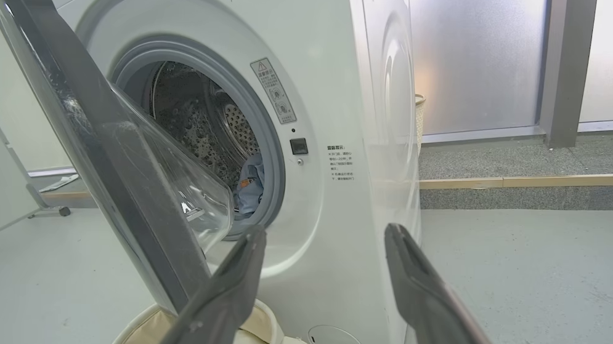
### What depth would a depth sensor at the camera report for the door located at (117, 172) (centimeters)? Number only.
22.1

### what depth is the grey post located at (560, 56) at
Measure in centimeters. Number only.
92.6

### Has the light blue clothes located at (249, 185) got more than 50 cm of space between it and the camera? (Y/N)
Y

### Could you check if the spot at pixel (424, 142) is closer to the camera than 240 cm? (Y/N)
Y

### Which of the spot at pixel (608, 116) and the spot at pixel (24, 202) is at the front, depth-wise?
spot at pixel (608, 116)

